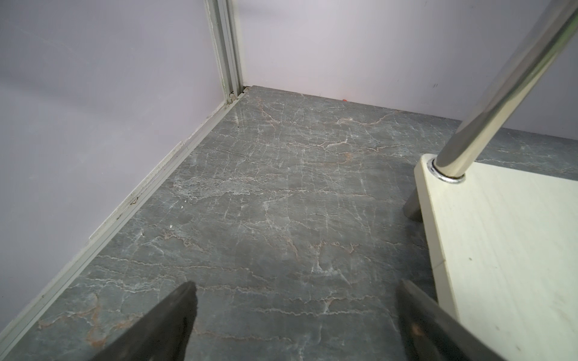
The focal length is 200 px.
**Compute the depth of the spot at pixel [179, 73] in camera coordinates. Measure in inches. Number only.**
12.9

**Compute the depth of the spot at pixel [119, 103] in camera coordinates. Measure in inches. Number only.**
9.9

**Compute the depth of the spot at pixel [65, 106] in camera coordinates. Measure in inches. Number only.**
8.0

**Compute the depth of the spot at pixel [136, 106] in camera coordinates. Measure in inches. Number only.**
10.7

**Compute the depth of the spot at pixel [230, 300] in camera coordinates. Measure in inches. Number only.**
6.7

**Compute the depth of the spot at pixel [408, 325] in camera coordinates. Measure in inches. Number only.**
3.2

